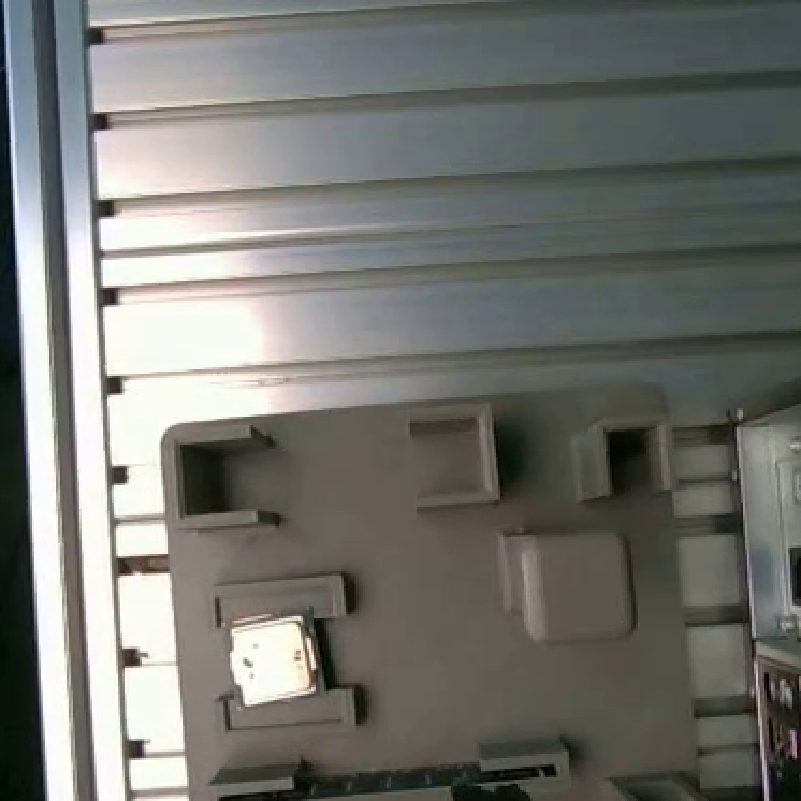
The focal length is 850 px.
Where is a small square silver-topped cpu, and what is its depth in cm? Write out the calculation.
Pixel: (273, 662)
Edges: (230, 666), (316, 650)
Span in the image = √((316 - 230)² + (666 - 650)²) = 87 px
Real span ≈ 3.6 cm
Distance from the camera = focal length × real span / span in the image = 850 × 3.6 / 87 = 35.2 cm
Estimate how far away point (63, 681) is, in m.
0.364
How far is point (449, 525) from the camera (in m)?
0.363
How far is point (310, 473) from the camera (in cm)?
36.4
